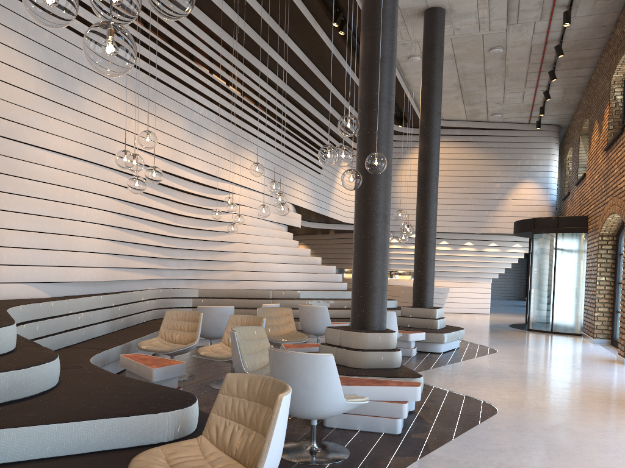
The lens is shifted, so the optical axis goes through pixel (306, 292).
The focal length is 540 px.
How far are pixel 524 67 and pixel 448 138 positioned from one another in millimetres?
4737

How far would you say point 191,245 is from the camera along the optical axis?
31.4 ft

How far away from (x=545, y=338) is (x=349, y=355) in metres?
7.97

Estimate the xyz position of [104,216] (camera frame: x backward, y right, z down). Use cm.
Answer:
(-679, -254, -96)

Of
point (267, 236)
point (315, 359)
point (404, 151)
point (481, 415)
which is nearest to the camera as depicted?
point (315, 359)

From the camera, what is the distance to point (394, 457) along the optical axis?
3810 mm

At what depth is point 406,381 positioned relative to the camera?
15.3 feet

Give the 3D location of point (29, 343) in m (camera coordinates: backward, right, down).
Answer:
(-3.70, -1.90, 0.36)

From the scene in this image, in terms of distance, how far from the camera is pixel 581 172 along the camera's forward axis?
47.1ft

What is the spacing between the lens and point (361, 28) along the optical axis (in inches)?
217

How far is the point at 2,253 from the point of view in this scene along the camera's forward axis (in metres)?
5.33

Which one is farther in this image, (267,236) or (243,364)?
(267,236)

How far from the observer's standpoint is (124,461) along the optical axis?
2.52 m

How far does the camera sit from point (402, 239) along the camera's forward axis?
27.8 ft

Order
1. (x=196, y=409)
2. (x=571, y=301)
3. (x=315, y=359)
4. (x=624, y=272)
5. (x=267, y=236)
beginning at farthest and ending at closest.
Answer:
(x=571, y=301)
(x=267, y=236)
(x=624, y=272)
(x=315, y=359)
(x=196, y=409)

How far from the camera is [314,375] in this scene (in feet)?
11.5

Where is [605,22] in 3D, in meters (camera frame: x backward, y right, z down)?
(-10.08, 5.61, -5.06)

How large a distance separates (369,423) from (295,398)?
106 cm

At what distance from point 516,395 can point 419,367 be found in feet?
5.99

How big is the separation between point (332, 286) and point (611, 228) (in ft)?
18.6

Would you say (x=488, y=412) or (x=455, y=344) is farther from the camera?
(x=455, y=344)

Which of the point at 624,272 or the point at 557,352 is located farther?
the point at 557,352

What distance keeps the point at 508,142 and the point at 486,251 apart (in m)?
3.63
